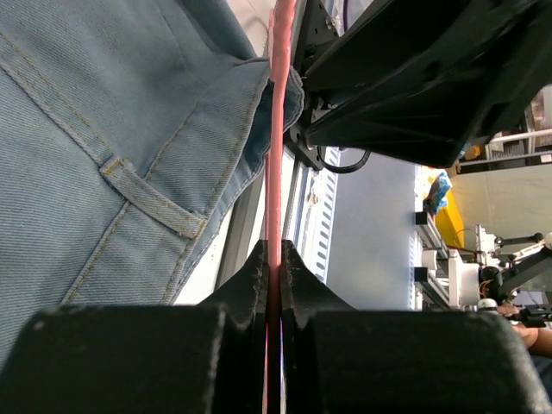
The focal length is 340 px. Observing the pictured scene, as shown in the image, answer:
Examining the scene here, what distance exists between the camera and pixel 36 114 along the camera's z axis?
5.33 inches

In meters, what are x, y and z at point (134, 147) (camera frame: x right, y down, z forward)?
(-0.069, -0.028, 0.170)

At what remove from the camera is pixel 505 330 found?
0.034 metres

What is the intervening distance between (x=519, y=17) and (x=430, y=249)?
74.3 centimetres

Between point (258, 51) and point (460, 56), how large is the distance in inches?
7.16

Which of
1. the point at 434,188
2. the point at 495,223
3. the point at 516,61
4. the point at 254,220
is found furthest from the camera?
the point at 495,223

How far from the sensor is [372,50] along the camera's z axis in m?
0.205

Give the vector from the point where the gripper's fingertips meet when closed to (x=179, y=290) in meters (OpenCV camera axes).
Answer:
(-0.048, 0.029, 0.033)

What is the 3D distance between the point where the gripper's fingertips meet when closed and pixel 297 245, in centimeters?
15.5

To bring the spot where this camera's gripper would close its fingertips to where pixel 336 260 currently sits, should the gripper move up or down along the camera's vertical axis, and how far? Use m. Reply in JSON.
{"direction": "down", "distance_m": 0.044}

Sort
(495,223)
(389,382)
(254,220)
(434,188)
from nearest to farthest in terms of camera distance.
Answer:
(389,382) → (254,220) → (434,188) → (495,223)

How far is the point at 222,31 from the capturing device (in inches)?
9.02

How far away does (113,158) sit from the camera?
0.521 feet

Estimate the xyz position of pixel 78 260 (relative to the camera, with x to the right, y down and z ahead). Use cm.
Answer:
(-8.1, 2.4, 14.0)

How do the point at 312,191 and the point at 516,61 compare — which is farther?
the point at 312,191

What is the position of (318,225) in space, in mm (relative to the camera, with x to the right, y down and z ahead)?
(46, 22, 338)

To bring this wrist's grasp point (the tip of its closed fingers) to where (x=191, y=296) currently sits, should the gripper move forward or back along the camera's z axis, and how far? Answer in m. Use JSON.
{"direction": "forward", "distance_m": 0.050}

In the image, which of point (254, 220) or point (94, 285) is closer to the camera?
point (94, 285)

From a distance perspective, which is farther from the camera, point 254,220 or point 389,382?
point 254,220

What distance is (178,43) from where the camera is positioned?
20.6 centimetres

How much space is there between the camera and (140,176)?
0.170m

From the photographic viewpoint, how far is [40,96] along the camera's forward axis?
137mm

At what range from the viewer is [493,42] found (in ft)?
0.460

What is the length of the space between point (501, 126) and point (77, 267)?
207mm

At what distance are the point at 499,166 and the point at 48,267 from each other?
470.8 centimetres

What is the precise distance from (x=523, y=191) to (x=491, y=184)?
0.336m

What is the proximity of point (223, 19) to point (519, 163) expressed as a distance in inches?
181.60
